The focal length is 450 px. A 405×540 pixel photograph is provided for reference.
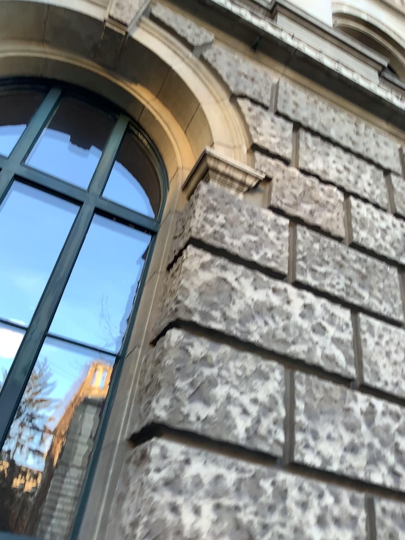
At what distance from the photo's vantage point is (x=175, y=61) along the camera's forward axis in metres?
3.37

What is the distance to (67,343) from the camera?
8.16ft

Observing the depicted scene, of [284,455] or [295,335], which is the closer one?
[284,455]

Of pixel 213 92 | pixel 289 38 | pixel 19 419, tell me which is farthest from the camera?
pixel 289 38

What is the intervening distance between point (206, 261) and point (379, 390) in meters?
1.19

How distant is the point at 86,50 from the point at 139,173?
132 centimetres

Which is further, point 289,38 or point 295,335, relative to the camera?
point 289,38

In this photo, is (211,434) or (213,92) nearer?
(211,434)

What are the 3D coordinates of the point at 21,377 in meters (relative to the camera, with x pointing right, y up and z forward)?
(-0.92, -0.58, 2.28)

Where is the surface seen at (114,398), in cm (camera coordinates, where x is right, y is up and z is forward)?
(-49, -74, 249)

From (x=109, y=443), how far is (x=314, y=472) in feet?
3.25

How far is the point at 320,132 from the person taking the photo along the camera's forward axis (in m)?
3.58

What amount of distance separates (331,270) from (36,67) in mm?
2607

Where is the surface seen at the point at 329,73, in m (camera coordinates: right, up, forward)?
(1.14, 1.70, 3.99)

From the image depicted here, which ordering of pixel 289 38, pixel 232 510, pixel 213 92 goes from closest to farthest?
pixel 232 510 → pixel 213 92 → pixel 289 38

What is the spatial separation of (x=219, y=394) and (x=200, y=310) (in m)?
0.42

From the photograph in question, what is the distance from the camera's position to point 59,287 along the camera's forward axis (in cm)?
260

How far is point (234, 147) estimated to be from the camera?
3.12 metres

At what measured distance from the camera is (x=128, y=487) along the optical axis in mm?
1819

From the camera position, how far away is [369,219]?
324 cm

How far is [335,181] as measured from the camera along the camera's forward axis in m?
3.32

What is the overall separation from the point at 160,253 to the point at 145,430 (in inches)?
46.4

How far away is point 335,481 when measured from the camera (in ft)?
6.80
